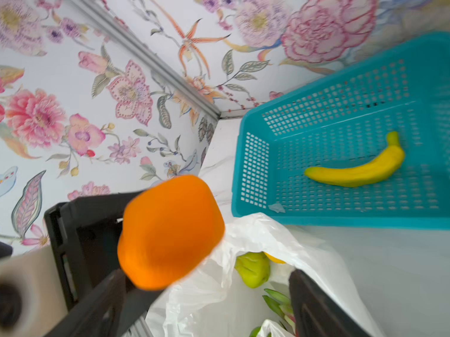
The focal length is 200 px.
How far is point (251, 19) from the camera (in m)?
0.396
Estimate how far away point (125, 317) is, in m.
0.126
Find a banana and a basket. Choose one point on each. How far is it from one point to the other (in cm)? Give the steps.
Banana: at (376, 170), depth ≈ 33.0 cm
Basket: at (416, 91), depth ≈ 33.8 cm
Difference across the image ≈ 14.6 cm
Depth difference = 33.8 - 33.0 = 0.8 cm
Total distance = √(difference across the image² + depth difference²) = √(14.6² + 0.8²) = 14.6 cm
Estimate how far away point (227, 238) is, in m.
0.288
